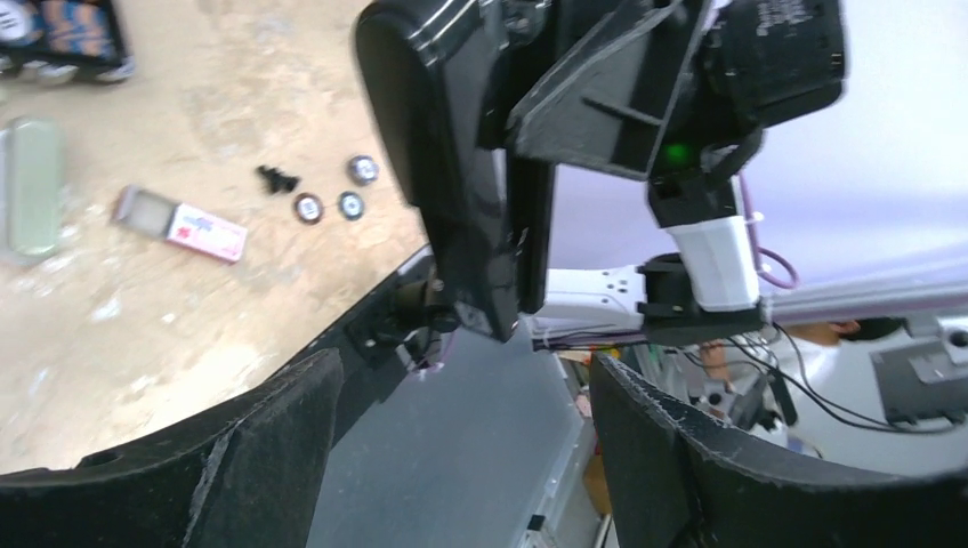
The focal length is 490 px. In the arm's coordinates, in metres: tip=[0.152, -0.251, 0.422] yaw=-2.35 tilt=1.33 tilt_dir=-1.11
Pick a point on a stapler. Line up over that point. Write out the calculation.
Stapler: at (468, 171)
Spot straight below the gripper: (61, 409)
Gap right in the picture ≈ -0.020 m (measured in the arm's xy plane; from this camera angle, the point appears right of the landing spot)
Gap up in the picture ≈ 0.048 m
Picture right, in the arm's axes = (cos(yaw), sin(yaw)) = (cos(-2.35), sin(-2.35)) = (-0.703, -0.711)
Picture up, in the arm's axes = (-sin(yaw), cos(yaw)) = (0.711, -0.703)
Move = gap right × picture right + gap up × picture up = -0.020 × (-0.703, -0.711) + 0.048 × (0.711, -0.703) = (0.048, -0.020) m
New position = tip + move = (0.152, -0.251) + (0.048, -0.020) = (0.200, -0.271) m
Length of the move = √(0.048² + (-0.020)²) = 0.052 m
Lined up already (within 0.02 m)? 0.052 ≥ 0.02, so no
